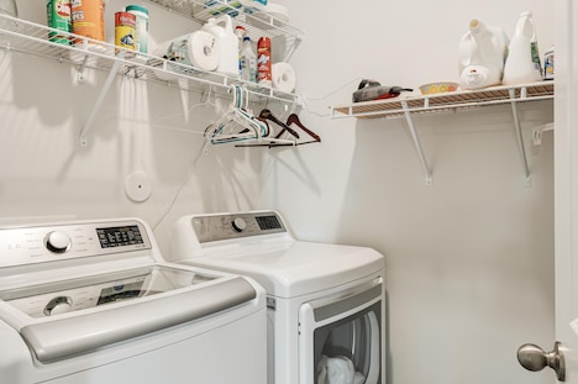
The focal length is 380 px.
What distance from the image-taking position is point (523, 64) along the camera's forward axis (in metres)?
1.29

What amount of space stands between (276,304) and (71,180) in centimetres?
93

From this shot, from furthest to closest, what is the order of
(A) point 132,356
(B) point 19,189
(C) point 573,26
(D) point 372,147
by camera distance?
1. (D) point 372,147
2. (B) point 19,189
3. (A) point 132,356
4. (C) point 573,26

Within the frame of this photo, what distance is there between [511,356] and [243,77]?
1.68 meters

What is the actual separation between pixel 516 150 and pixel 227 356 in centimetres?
134

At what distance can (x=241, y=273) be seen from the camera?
1.33 metres

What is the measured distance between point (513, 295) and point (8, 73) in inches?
81.5

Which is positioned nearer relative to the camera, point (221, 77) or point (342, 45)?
point (221, 77)

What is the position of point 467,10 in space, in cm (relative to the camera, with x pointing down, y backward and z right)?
(-77, -164, 76)

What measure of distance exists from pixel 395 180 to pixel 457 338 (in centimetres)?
75

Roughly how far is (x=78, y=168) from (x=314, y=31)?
138 cm

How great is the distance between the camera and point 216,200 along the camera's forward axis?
2045mm

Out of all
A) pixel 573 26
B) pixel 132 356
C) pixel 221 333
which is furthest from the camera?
pixel 221 333

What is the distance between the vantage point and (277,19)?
192cm

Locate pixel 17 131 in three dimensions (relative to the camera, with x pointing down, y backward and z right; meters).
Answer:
(-0.21, -1.33, -0.95)

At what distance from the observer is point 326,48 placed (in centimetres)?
206

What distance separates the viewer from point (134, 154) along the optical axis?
1.69 m

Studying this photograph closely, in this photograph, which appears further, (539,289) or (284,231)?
(284,231)

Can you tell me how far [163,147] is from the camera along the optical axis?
5.91ft

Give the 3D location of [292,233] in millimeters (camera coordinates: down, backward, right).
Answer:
(232, -2128, 15)

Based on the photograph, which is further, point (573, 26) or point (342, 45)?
point (342, 45)

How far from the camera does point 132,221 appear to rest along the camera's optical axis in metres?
1.48

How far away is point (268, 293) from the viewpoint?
1.26 m
